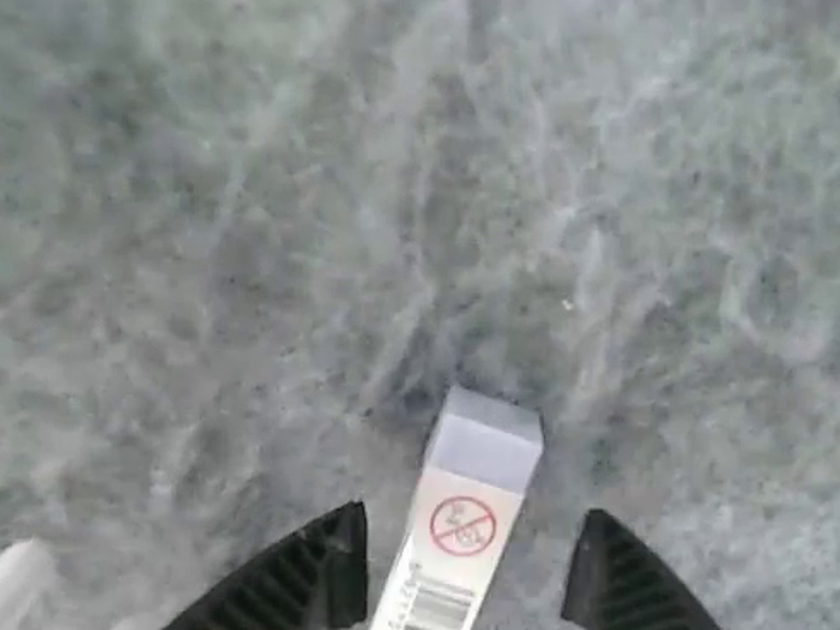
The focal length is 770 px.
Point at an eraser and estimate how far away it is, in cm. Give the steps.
Pixel: (443, 629)
Edges: (397, 554), (488, 590)
Size in the image = √((488 - 397)² + (590 - 554)²) = 98 px
Actual size ≈ 1.5 cm
Distance = focal length · actual size / size in the image = 770 · 1.5 / 98 = 11.8 cm
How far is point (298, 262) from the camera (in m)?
0.126
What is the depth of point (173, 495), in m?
0.140
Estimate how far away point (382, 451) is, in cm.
13.4
